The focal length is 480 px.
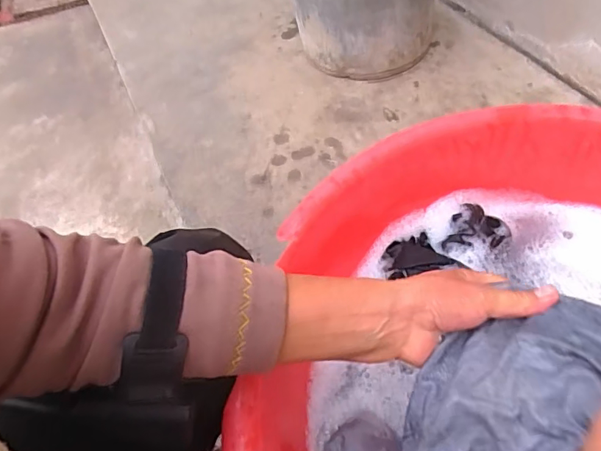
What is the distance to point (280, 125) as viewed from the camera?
2.835ft

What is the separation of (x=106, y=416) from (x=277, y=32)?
3.001 feet

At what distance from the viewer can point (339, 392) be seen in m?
0.491

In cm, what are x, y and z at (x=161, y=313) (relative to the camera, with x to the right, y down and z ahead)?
(-10.4, 6.5, 38.3)

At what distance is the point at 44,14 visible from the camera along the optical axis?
5.891 feet

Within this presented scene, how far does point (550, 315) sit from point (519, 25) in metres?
0.747

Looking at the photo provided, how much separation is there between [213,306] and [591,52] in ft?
2.483

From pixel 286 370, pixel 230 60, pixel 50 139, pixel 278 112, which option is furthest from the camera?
pixel 50 139

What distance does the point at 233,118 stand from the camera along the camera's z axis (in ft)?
2.911

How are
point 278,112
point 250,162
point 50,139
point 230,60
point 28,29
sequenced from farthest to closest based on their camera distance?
point 28,29 > point 50,139 > point 230,60 > point 278,112 > point 250,162

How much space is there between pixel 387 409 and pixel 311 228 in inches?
7.35

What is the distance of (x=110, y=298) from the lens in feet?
0.958

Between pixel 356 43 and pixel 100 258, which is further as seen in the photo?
pixel 356 43

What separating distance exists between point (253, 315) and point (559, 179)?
43.9 cm

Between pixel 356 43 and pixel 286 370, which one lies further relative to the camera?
pixel 356 43

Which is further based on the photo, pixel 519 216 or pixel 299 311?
pixel 519 216

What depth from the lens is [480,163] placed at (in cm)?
56.0

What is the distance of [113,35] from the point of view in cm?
109.7

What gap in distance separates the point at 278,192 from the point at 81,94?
98.6 cm

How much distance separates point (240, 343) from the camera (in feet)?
1.030

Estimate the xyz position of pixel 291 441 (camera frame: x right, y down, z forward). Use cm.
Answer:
(-0.7, 21.0, 49.7)

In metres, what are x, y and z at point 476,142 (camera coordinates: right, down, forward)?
(0.207, -0.098, 0.537)

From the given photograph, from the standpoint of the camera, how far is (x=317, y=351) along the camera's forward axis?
331 mm
